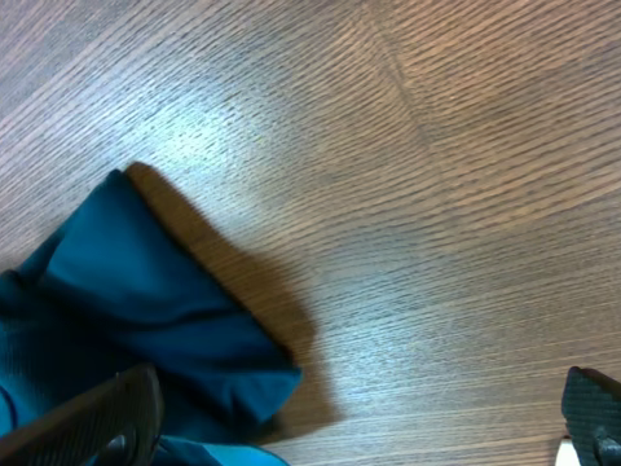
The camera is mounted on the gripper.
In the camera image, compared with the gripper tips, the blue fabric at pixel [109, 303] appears higher.
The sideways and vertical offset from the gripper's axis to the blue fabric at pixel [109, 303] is 14.3 centimeters to the left and 5.8 centimeters down.
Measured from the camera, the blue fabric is 22.6 centimeters away.
